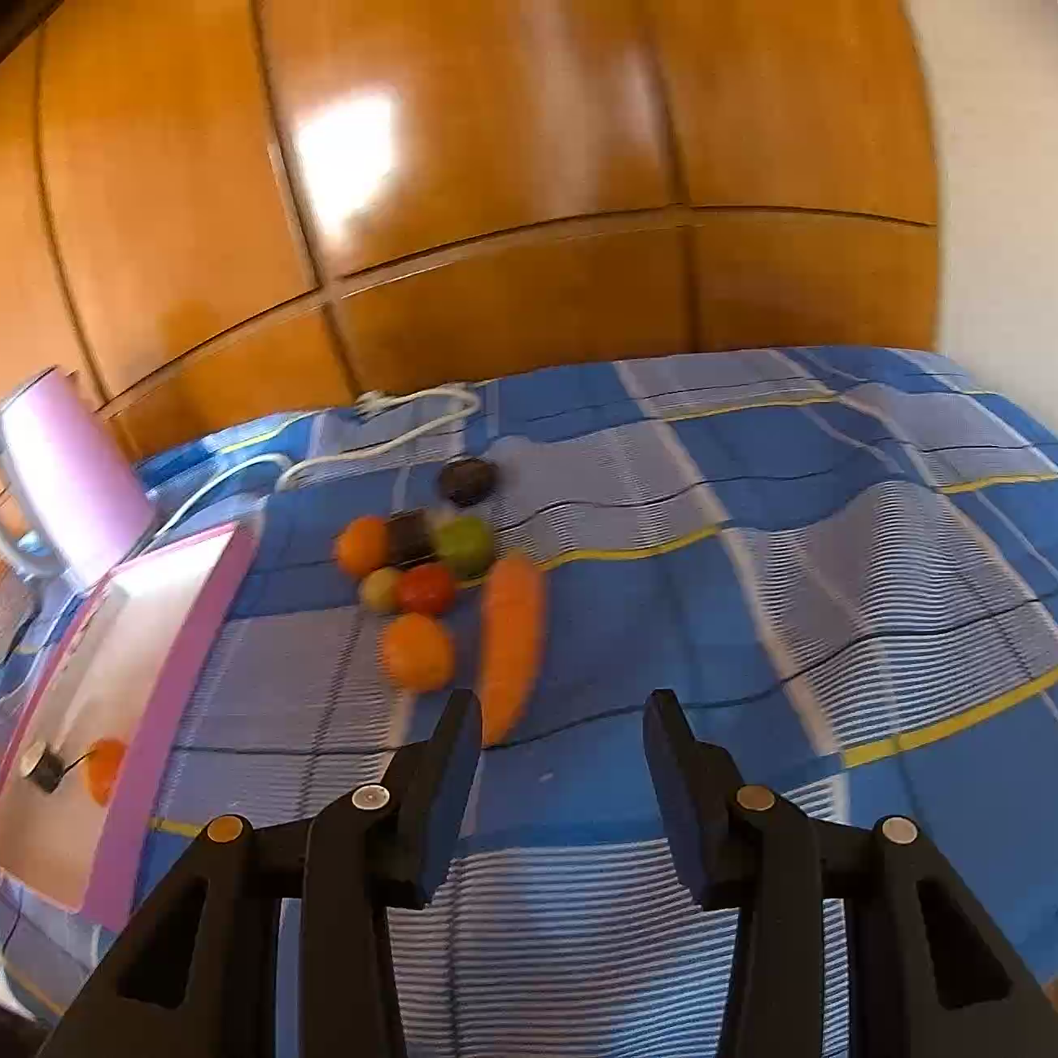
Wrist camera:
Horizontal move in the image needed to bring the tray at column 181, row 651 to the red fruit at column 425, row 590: right.
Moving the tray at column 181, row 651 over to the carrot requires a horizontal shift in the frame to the right.
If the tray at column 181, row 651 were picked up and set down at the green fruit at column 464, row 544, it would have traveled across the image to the right.
